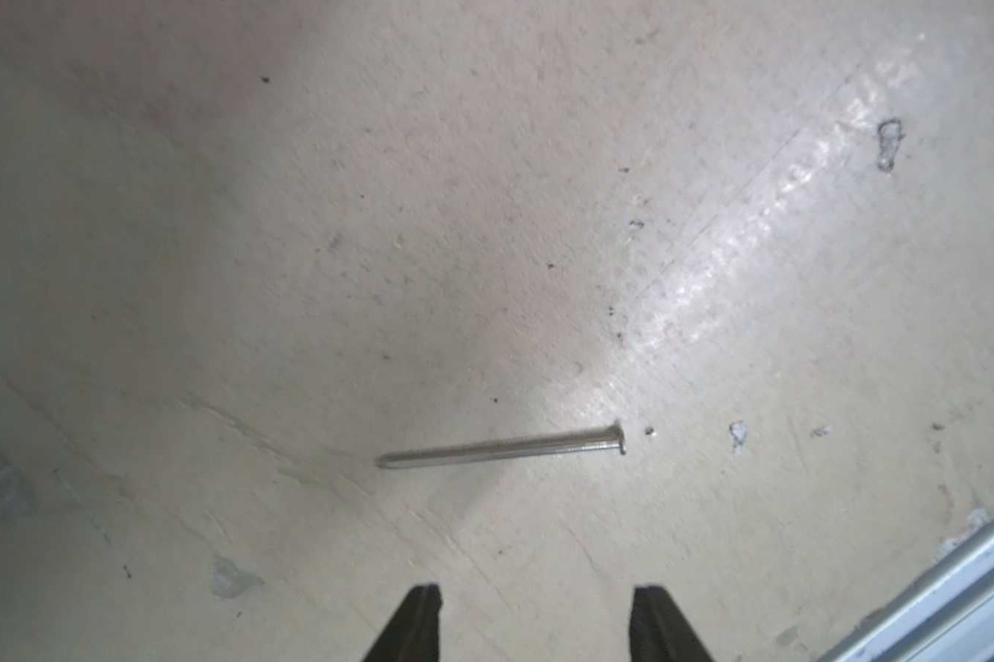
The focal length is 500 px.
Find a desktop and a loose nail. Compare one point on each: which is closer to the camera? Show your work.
Desktop: pixel (546, 168), depth ≈ 12.1 cm
Loose nail: pixel (500, 448), depth ≈ 14.5 cm
Comparison: 12.1 < 14.5
Closer: desktop
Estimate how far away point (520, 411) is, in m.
0.141
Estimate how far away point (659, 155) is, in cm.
12.0
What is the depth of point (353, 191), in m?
0.123
